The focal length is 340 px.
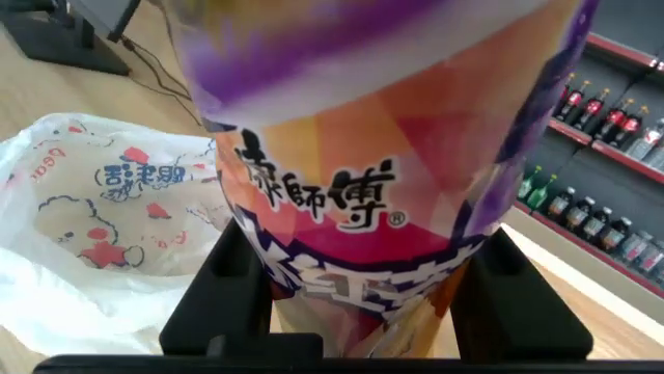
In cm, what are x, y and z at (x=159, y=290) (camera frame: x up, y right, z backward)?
(-6.6, -11.1, -21.6)

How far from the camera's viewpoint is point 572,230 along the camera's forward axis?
1.610 m

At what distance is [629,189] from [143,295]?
83.83 inches

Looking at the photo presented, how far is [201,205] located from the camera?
355 millimetres

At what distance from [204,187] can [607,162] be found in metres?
1.996

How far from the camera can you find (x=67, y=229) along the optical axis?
0.912 feet

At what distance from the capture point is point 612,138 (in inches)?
61.30

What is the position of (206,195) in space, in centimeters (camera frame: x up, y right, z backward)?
(-0.8, -13.2, -35.6)

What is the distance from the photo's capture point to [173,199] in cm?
35.2

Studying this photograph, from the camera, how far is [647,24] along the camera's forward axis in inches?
58.76

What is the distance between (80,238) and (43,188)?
0.049 m

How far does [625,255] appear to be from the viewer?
1.543 metres

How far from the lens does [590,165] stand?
1.706m

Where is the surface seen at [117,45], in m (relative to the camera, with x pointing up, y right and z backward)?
(0.307, -0.461, -0.720)

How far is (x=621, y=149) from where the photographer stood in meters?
1.553
